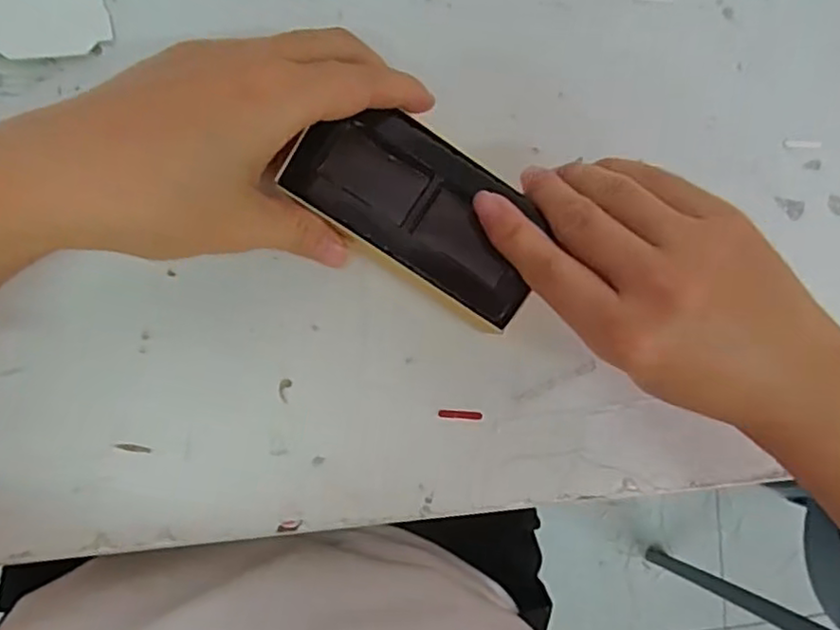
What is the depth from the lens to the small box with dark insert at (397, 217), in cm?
24.7
